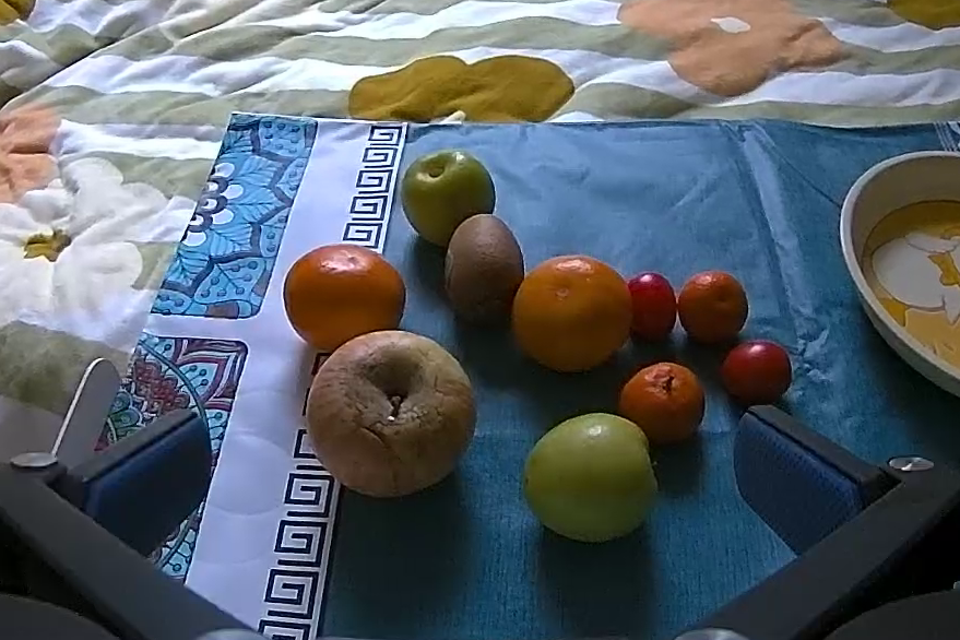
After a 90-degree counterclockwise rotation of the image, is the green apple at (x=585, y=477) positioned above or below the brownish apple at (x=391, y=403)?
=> Above.
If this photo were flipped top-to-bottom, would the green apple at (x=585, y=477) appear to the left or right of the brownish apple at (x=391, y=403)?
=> Right.
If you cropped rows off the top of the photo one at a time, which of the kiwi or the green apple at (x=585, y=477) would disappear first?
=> The kiwi.
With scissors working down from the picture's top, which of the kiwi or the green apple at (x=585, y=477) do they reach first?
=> The kiwi.
